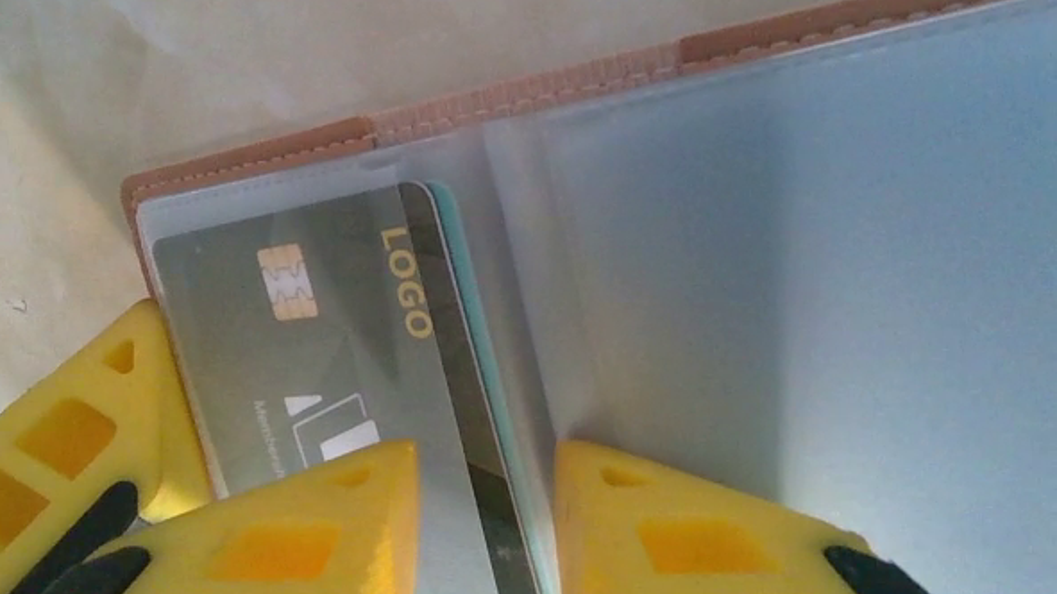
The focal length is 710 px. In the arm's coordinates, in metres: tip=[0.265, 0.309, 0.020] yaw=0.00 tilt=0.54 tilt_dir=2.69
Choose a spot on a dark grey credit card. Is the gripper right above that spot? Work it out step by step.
Dark grey credit card: at (297, 312)
Where the gripper would land: (493, 471)
Error right in the image ≈ -0.031 m
Error up in the image ≈ 0.018 m
Image right, in the arm's axes = (cos(yaw), sin(yaw)) = (cos(0.00), sin(0.00)) = (1.000, 0.000)
Image up, in the arm's axes = (-sin(yaw), cos(yaw)) = (0.000, 1.000)
Move = error right × image right + error up × image up = -0.031 × (1.000, 0.000) + 0.018 × (0.000, 1.000) = (-0.031, 0.018) m
Target = tip + move = (0.265, 0.309) + (-0.031, 0.018) = (0.234, 0.327) m
Length of the move = √((-0.031)² + 0.018²) = 0.036 m
Lined up (within 0.02 m)? 0.036 ≥ 0.02, so no
